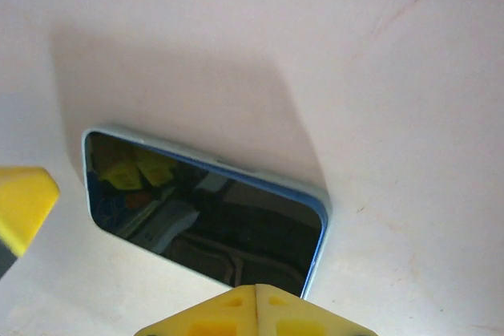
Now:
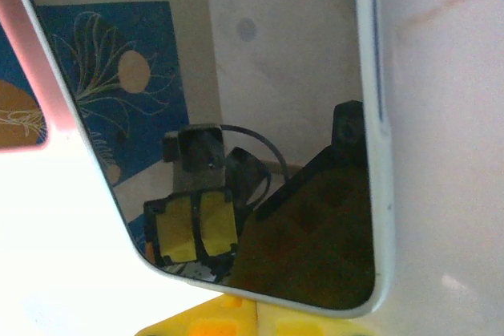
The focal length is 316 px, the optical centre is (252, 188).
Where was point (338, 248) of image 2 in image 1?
moved
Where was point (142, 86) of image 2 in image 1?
out of view
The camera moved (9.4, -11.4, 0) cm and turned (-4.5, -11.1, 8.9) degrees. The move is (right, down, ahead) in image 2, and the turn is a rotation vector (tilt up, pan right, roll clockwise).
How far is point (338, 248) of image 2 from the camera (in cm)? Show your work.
Same point in image 1: it moved, so can't triangulate
Depth by eye: about 6.7 cm
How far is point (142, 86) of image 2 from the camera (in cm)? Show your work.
Same point in image 1: out of view, so can't triangulate
Depth by eye: about 7.5 cm
